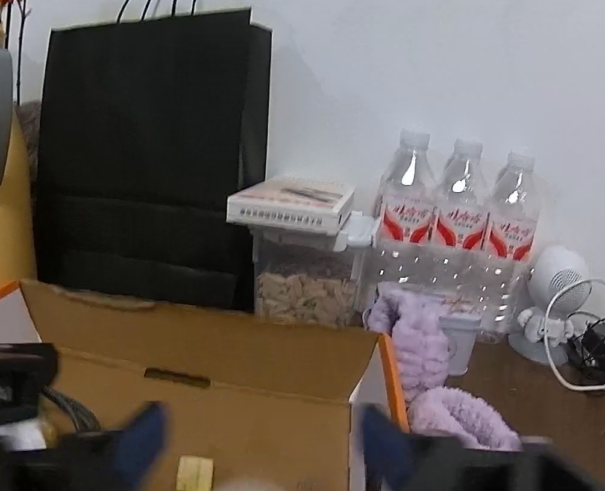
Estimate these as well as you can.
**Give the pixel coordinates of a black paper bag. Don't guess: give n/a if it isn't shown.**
(x=149, y=159)

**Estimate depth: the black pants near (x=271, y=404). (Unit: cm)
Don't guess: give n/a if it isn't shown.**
n/a

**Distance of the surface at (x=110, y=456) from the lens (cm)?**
7.6

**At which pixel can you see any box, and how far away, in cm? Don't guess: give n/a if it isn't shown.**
(x=203, y=352), 34.7 cm

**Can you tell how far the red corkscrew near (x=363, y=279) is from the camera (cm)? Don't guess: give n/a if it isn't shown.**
n/a

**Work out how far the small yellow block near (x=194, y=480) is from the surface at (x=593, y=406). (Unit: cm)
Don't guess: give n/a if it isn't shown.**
40.4

